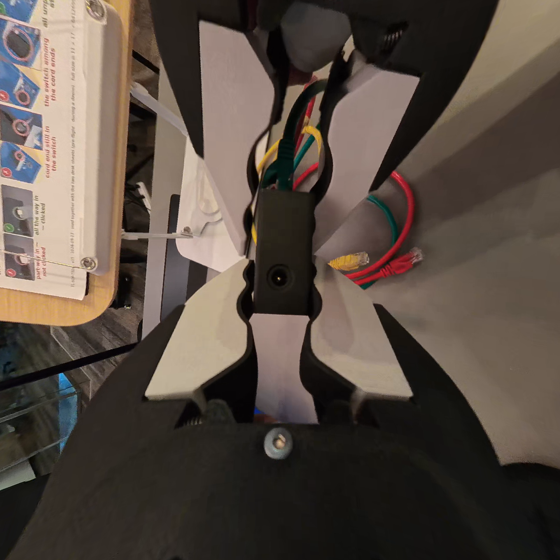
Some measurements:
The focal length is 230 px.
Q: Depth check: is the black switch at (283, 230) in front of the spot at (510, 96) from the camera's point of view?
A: Yes
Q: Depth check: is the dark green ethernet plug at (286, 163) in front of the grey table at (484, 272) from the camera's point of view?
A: Yes
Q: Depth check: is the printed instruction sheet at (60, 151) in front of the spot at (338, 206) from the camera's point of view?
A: No
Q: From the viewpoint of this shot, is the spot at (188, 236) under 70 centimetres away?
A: Yes
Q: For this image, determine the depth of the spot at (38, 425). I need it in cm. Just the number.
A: 359.2
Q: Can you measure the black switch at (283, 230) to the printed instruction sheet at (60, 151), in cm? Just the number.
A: 22.8
